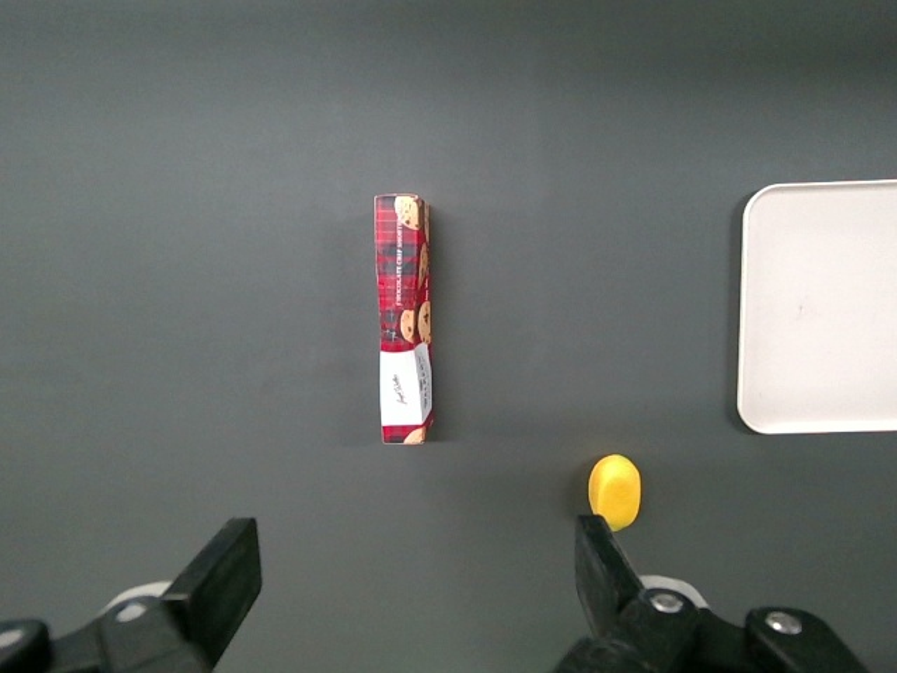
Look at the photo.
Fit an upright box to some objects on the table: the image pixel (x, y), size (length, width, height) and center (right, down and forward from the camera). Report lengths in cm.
1. red cookie box: [401, 220]; [23.1, 4.8, 8.7]; [-4.1, -1.9, 55.1] cm

